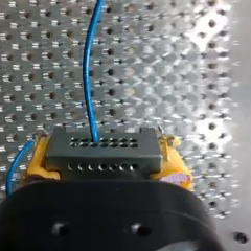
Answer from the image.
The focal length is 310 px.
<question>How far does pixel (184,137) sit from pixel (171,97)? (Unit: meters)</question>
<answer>I get 0.044 m.</answer>
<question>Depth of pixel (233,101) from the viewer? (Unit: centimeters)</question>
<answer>Somewhere near 33.7 cm.</answer>
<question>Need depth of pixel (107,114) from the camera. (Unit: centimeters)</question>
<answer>33.2 cm.</answer>
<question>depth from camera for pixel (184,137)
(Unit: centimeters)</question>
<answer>Around 33.7 cm.</answer>
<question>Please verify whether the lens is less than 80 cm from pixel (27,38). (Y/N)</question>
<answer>Y.</answer>
